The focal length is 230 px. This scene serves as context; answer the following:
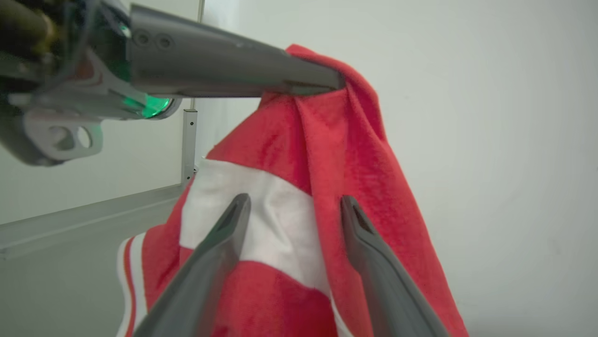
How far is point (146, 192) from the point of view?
0.768 meters

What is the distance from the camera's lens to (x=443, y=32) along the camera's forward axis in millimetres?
450

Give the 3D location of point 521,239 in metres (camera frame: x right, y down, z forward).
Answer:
(0.452, 0.109, 0.441)

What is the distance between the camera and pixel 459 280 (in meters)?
0.533

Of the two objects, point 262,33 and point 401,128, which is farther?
point 262,33

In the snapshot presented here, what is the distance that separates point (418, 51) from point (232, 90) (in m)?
0.552

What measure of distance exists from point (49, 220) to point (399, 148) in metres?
0.877

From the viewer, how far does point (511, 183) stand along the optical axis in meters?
0.434

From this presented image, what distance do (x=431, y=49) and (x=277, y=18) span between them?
1.528 feet

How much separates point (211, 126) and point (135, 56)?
2.752 feet

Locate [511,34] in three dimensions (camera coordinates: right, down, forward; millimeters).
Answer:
(387, -274, 387)

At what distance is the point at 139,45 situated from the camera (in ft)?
0.237

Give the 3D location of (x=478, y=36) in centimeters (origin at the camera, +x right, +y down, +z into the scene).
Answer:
(34.5, -28.5, 41.7)

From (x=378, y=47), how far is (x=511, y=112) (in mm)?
308

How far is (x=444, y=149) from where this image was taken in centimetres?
49.6

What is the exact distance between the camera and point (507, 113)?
417 mm

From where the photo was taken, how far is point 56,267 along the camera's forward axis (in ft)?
1.911

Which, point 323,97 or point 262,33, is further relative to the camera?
point 262,33

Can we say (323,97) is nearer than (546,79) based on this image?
Yes

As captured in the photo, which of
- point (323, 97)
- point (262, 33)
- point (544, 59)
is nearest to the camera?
point (323, 97)

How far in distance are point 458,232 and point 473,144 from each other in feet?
0.652

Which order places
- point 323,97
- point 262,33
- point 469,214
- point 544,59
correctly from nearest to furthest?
point 323,97 → point 544,59 → point 469,214 → point 262,33

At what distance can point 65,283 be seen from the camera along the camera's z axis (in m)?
0.551
